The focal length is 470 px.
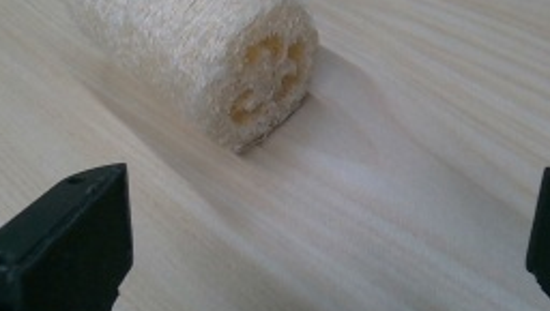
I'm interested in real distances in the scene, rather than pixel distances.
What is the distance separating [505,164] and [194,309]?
10.5 cm

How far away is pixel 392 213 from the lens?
14.2 cm

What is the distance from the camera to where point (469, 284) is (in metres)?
0.130

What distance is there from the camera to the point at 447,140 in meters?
0.152

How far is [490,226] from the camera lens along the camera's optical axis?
5.40 inches

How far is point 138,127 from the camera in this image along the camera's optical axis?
0.542ft

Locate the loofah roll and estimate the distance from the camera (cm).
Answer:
[190, 24], 12.3 cm

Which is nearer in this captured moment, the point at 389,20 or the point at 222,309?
the point at 222,309

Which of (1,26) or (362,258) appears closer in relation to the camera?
(362,258)

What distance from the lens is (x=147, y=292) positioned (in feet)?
0.447

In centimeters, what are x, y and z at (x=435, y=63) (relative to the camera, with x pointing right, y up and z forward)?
(5.9, 3.4, 16.9)

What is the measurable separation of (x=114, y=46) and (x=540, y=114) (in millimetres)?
141

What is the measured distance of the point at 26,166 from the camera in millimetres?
161

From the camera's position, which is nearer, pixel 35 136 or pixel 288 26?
pixel 288 26

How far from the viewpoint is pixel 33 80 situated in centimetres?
18.1

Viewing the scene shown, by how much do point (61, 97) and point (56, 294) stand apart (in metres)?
0.127

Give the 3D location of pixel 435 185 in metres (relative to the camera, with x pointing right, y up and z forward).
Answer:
(0.050, -0.009, 0.145)
